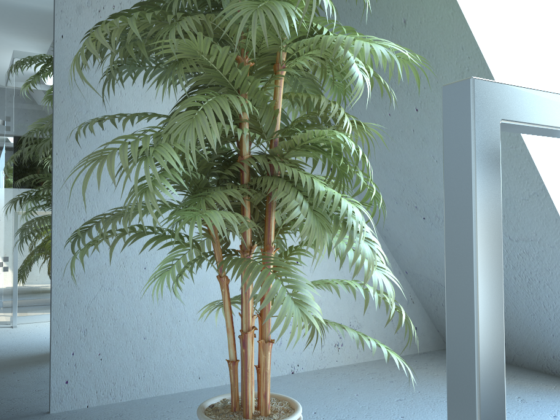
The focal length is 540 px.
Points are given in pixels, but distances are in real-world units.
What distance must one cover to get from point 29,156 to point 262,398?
4.64 feet

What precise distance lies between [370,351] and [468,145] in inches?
110

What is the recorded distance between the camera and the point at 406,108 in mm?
2307

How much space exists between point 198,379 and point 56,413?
612 mm

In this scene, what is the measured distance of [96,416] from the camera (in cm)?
216

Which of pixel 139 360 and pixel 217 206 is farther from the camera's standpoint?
pixel 139 360

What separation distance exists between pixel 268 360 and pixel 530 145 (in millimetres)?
1267

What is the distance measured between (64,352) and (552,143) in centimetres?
209

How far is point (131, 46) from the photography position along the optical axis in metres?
1.28

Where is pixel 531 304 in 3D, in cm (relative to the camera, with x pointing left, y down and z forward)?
(-116, 44, 251)

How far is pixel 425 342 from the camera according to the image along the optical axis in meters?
3.22

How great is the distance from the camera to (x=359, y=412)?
2200mm

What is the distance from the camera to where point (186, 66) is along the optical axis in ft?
4.26

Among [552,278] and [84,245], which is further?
[552,278]

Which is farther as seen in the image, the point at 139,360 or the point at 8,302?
the point at 139,360

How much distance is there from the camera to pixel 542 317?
2.51 metres

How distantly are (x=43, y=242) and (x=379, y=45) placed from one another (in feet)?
5.48

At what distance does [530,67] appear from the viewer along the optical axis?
201 cm

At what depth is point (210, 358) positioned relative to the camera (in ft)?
8.36

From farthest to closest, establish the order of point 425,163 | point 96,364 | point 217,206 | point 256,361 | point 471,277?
point 256,361 > point 425,163 > point 96,364 > point 217,206 > point 471,277

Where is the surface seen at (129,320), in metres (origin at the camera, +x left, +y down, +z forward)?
(0.65, 0.48, 2.36)

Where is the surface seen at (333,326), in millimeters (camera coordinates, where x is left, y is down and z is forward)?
(-137, 297, 1396)

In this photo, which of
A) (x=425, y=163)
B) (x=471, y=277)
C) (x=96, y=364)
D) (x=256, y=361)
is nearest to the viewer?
(x=471, y=277)
